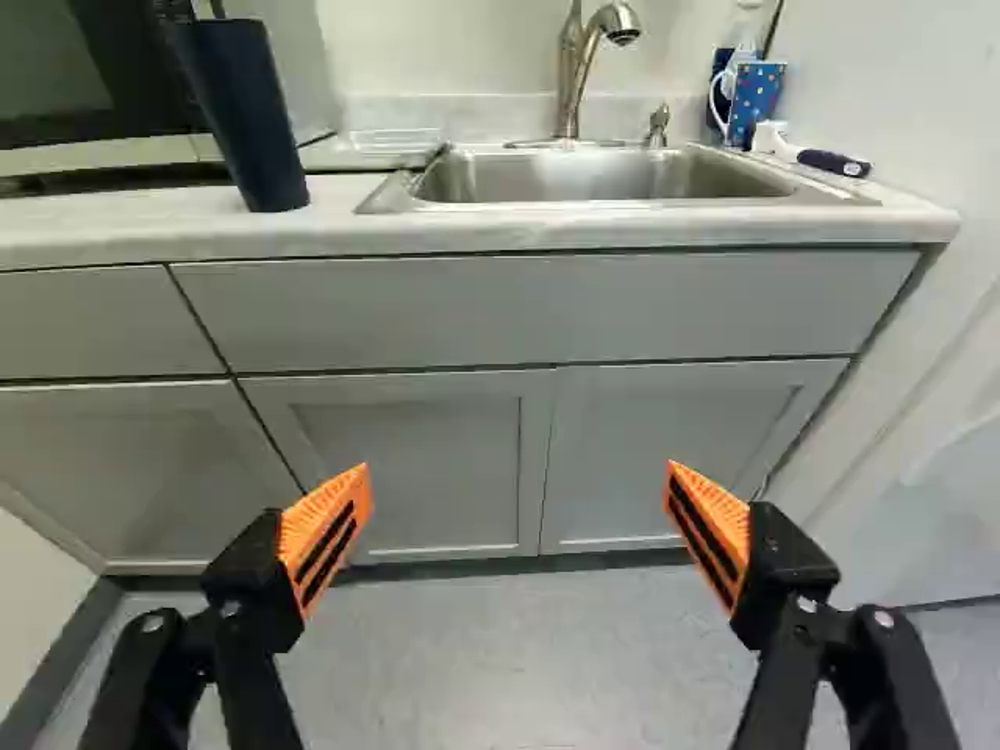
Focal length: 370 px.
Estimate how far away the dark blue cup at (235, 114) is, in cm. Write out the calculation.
Actual size ≈ 8.0 cm
Edges: (206, 122), (284, 101)
Size in the image = √((284 - 206)² + (122 - 101)²) = 81 px
Distance from the camera = focal length × actual size / size in the image = 370 × 8.0 / 81 = 36.5 cm
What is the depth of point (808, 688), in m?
0.084
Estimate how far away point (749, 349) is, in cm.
53.9
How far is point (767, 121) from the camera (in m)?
0.725
